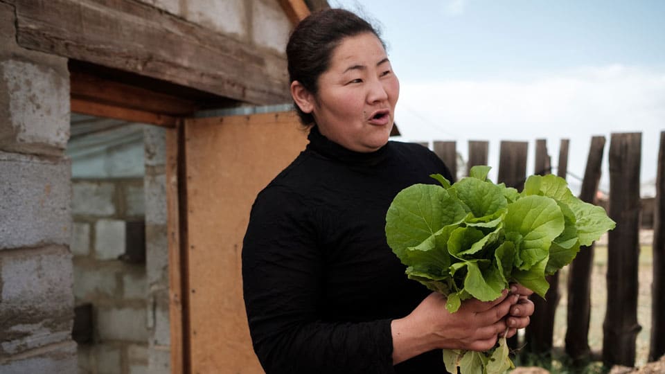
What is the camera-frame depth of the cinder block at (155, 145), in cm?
325.0
